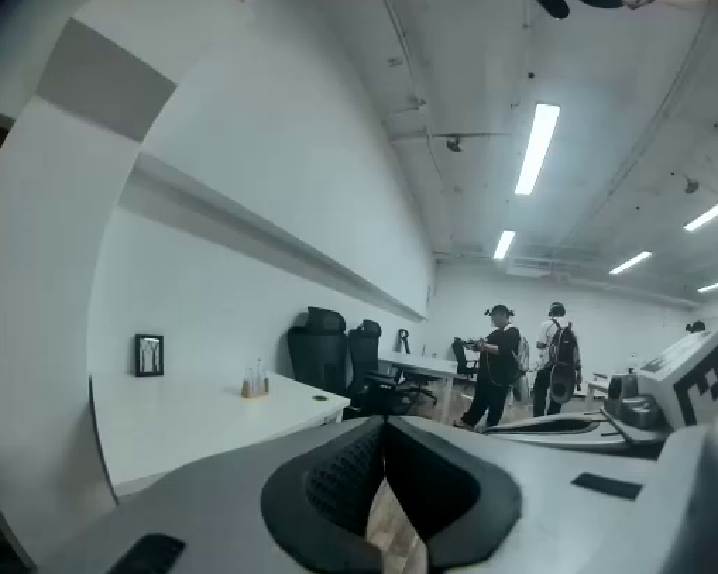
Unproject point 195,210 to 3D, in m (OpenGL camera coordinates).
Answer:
(-0.688, 0.332, -0.784)

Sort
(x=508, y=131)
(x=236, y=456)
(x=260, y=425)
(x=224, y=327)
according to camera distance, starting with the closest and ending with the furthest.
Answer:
(x=236, y=456) < (x=260, y=425) < (x=224, y=327) < (x=508, y=131)

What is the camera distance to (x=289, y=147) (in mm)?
1005

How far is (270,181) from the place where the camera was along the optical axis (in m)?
0.93

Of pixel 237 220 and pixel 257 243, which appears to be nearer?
pixel 237 220

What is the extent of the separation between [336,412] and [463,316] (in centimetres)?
457.2

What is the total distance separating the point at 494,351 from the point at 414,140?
2467 millimetres

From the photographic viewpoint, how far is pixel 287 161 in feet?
3.28

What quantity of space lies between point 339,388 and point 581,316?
5730 mm

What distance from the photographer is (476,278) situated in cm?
471.6

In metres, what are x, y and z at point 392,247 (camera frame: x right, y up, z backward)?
(0.380, 0.456, -2.407)

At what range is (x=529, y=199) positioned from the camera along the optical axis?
102.28 inches

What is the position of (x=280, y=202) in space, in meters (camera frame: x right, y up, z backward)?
(-0.384, 0.413, -0.998)

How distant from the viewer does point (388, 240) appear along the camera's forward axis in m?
2.28

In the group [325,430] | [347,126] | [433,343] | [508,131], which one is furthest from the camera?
[433,343]

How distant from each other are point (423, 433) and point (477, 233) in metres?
4.57

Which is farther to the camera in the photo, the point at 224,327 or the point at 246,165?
the point at 224,327

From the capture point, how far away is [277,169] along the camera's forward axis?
3.144ft

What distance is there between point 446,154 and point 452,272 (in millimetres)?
3192

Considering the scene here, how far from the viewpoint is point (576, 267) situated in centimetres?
358.9

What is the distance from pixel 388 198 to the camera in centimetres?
221.9

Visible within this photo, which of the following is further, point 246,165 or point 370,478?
point 246,165

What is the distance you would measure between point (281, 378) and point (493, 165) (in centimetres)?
318.4
